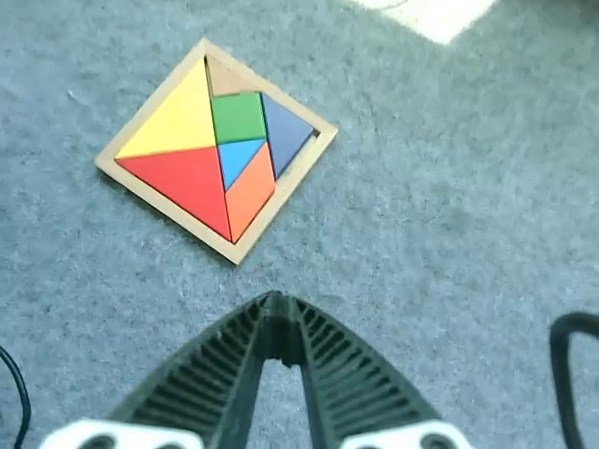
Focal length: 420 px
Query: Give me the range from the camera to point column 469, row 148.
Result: 316mm
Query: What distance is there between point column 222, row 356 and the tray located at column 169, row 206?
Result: 207mm
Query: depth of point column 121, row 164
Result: 286mm
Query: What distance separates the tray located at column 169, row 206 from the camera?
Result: 286mm
